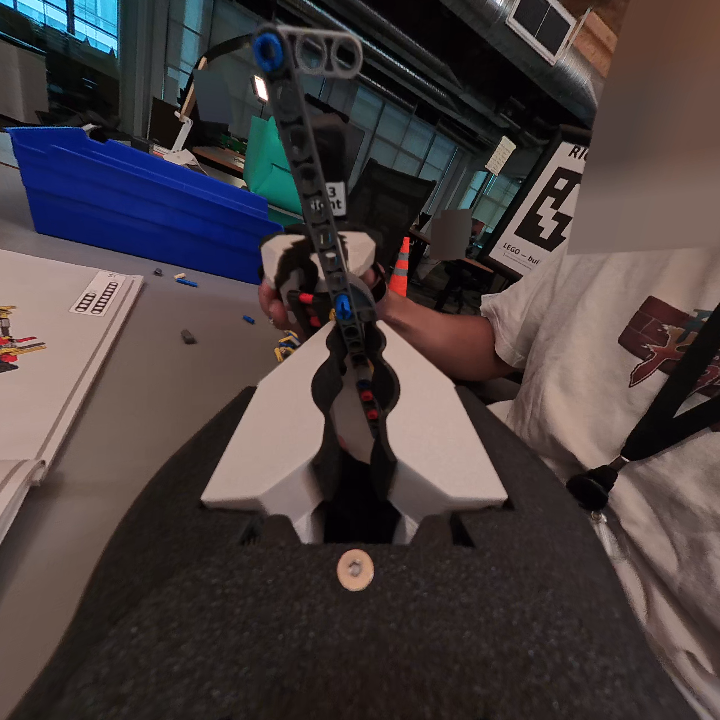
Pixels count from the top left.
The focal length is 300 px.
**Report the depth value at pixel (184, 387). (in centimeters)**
Roughly 24.9 centimeters

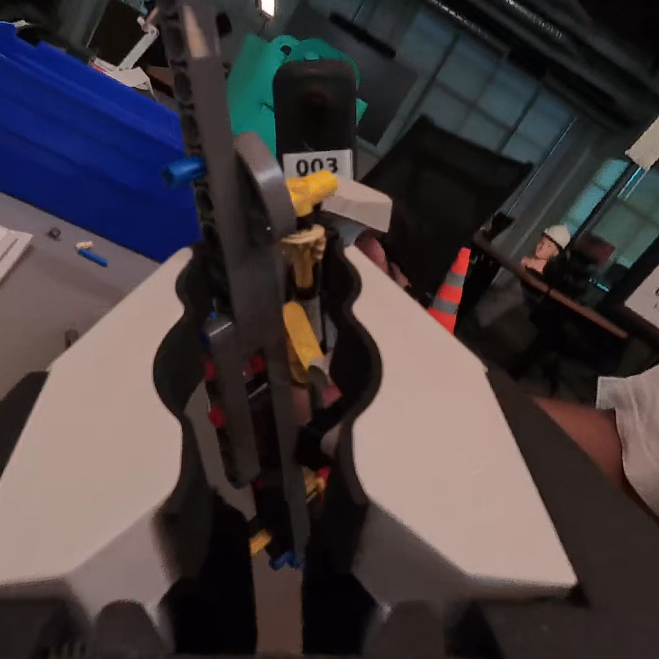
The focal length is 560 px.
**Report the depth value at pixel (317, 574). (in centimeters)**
Roughly 24.7 centimeters

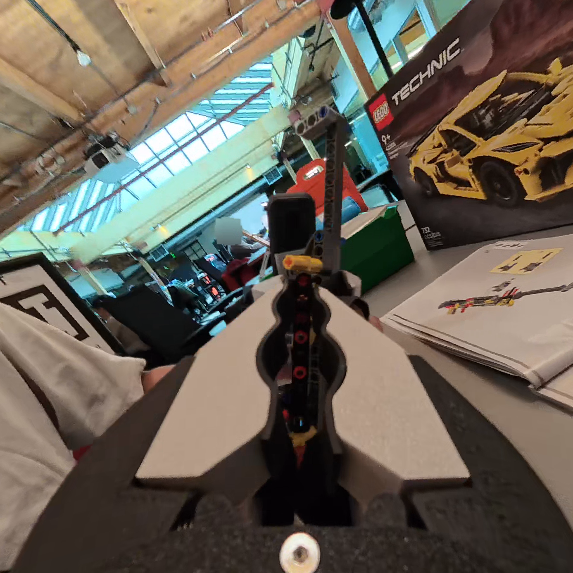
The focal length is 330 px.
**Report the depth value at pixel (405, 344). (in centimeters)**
Roughly 36.2 centimeters

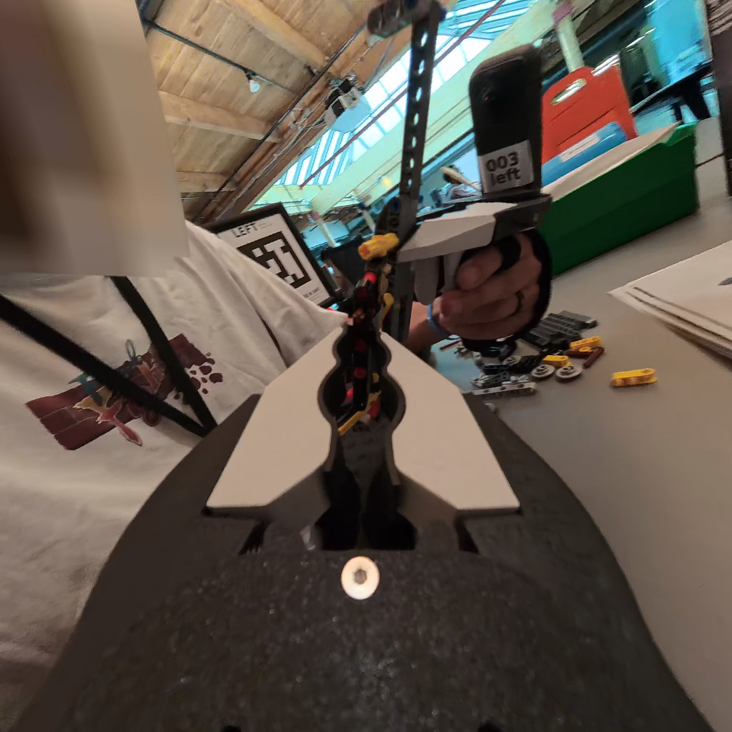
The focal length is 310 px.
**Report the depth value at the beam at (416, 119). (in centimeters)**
Roughly 13.2 centimeters

